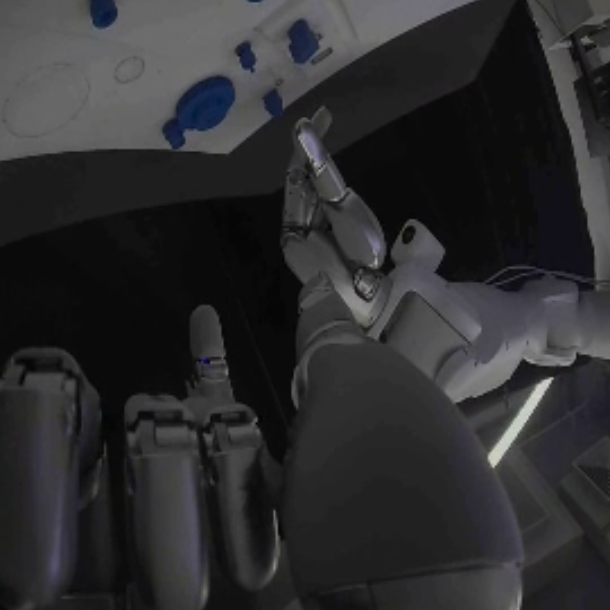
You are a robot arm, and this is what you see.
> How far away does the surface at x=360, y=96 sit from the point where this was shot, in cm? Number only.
48.3
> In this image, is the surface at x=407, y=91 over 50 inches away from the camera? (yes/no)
no
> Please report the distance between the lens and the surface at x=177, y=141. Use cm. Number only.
28.6
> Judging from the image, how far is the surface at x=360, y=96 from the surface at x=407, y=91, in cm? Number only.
13.9
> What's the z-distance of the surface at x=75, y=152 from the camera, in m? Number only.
0.221
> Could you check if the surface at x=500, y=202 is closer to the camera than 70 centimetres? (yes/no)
no
